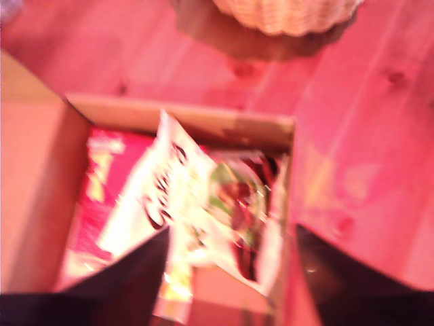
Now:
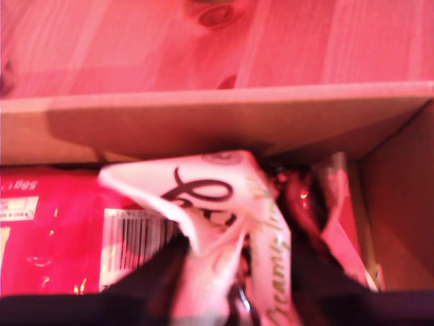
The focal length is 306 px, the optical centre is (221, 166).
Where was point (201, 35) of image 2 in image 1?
[232, 79]
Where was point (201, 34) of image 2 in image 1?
[232, 79]
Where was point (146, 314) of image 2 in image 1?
on the gripper
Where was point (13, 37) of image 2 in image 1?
[133, 60]
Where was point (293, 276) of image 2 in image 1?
on the gripper
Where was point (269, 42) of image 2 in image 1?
[268, 91]
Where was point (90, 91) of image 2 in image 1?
[167, 99]
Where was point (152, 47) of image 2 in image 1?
[204, 81]
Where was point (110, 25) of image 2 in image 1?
[184, 64]
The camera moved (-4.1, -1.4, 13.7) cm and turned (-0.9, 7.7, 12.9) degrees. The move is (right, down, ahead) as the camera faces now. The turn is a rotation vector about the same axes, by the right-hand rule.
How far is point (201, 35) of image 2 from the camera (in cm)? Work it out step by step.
Match in image 1: (232, 79)
Lens distortion: small
With the camera's turn undone = (232, 79) rotated by (0.9, -7.7, -12.9) degrees = (171, 77)
Shift in y = 77 − 35 = 42 px
Pixels from centre = 77 − 166 = -89 px
Depth = (focal length × move down − pixels from centre × move ahead) / shift = (306 × (-1.4) − (-89) × 13.7) / 42 = (-428.4 − (-1219.3)) / 42 = 790.9 / 42 = 18.8 cm
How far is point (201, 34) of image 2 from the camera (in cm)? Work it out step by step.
Match in image 1: (232, 79)
Lens distortion: small
With the camera's turn undone = (232, 79) rotated by (0.9, -7.7, -12.9) degrees = (171, 77)
Shift in y = 77 − 34 = 43 px
Pixels from centre = 77 − 166 = -89 px
Depth = (focal length × move down − pixels from centre × move ahead) / shift = (306 × (-1.4) − (-89) × 13.7) / 43 = (-428.4 − (-1219.3)) / 43 = 790.9 / 43 = 18.4 cm
